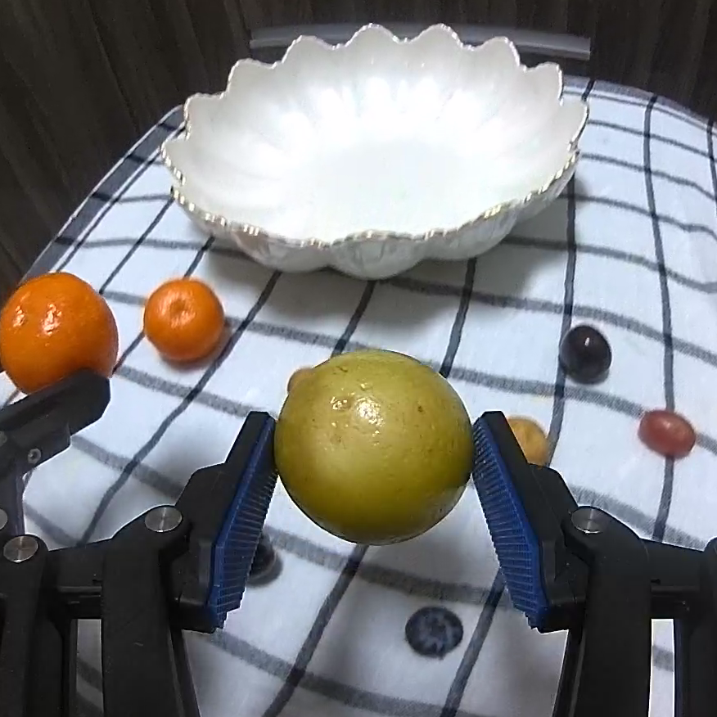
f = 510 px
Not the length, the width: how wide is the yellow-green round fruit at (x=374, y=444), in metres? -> Close to 0.043 metres.
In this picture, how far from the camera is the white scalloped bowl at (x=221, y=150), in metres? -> It's roughly 0.360 metres from the lens.
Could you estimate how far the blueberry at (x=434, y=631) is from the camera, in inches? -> 6.1 inches from the camera.
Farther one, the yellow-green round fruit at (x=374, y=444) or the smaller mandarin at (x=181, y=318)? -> The smaller mandarin is deeper.
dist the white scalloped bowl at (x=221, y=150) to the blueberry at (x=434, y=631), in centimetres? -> My estimate is 33.8 centimetres.
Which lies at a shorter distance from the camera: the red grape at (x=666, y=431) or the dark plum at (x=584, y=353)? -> Looks like the red grape.
